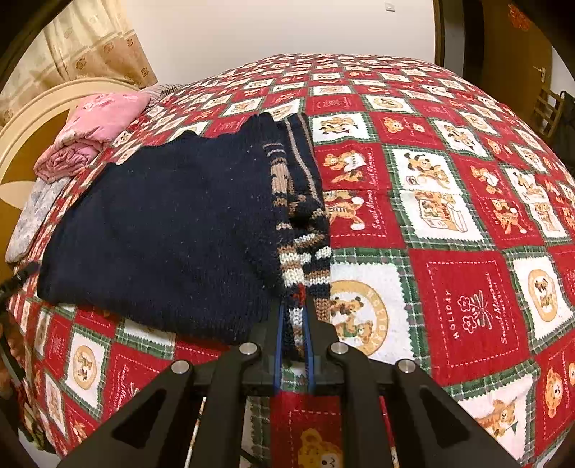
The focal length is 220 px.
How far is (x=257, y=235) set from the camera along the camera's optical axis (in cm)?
14.0

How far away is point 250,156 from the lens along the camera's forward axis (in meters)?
0.199

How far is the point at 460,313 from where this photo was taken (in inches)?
4.31

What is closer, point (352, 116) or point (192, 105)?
point (352, 116)

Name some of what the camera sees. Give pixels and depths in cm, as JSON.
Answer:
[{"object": "red patchwork bed quilt", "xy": [467, 287], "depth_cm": 11.7}, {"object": "folded dark navy knitted sweater", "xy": [172, 223], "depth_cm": 17.9}]

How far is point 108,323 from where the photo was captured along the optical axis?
157 mm

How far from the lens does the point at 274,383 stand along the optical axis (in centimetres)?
6.4

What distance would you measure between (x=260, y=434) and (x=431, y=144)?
1.093 feet

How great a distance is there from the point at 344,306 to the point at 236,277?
7.0 cm

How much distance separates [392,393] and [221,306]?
10.7 centimetres

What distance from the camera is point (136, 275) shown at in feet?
0.500

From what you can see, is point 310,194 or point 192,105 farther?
point 192,105

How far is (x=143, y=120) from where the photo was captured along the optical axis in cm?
57.9

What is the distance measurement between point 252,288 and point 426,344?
11.2 centimetres

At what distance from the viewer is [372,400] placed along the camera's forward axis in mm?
51

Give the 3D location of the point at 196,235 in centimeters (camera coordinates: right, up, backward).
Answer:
(-7.4, 1.0, -16.3)

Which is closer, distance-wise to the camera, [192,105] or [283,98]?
[283,98]

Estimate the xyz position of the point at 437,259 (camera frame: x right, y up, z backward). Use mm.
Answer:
(108, -8, -136)
